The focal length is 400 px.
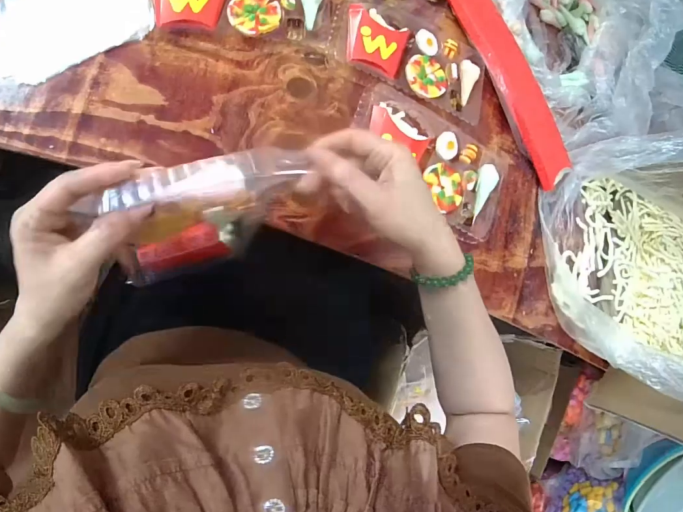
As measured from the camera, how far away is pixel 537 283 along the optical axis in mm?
539

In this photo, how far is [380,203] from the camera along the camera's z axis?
0.969 feet

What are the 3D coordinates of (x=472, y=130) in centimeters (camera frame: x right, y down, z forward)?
(17.7, -17.0, 49.6)

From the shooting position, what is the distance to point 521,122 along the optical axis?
1.631 feet

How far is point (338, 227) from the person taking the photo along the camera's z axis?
41.4 cm

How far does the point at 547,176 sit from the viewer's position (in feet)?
1.669

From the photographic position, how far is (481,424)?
13.51 inches

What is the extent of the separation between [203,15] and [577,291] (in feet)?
2.071

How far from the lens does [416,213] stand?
0.299m

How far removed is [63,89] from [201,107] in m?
0.150

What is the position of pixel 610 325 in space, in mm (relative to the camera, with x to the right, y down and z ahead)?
(411, 83, 496)

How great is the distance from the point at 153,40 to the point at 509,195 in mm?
469

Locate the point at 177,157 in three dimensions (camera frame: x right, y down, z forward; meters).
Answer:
(-0.154, -0.100, 0.357)

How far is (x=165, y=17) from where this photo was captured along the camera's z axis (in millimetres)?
327

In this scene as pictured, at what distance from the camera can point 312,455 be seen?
19.6 cm
